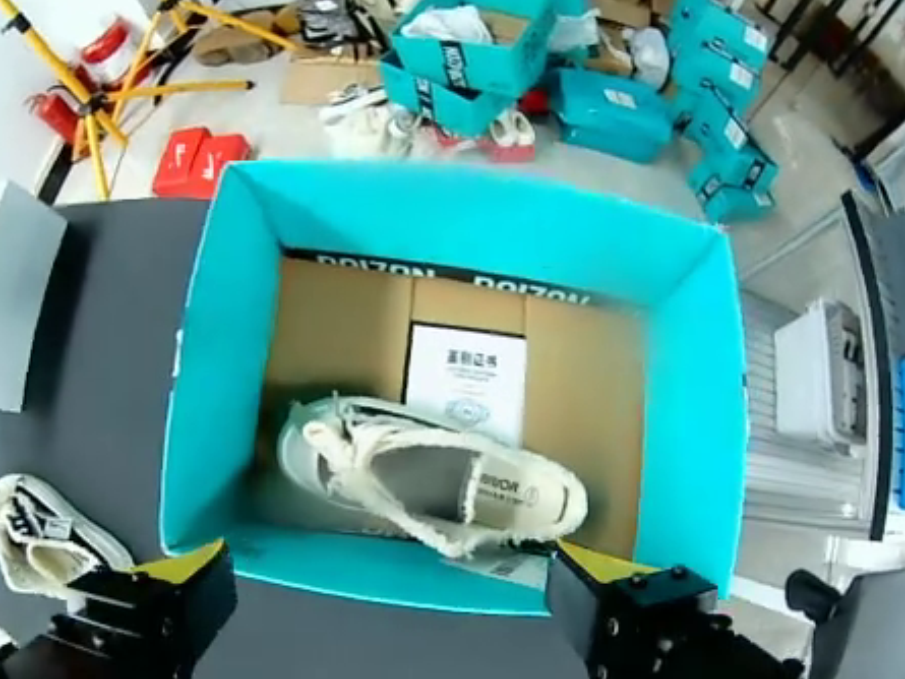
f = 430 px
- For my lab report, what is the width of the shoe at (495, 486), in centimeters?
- It's about 8.0 centimeters across.
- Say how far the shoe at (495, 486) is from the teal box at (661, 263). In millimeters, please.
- Straight line: 248 millimeters.
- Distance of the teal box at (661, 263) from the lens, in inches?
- 12.1 inches from the camera.
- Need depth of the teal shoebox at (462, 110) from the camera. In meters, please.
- Close to 1.000 meters.
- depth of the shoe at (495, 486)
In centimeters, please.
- I'd say 35.5 centimeters.
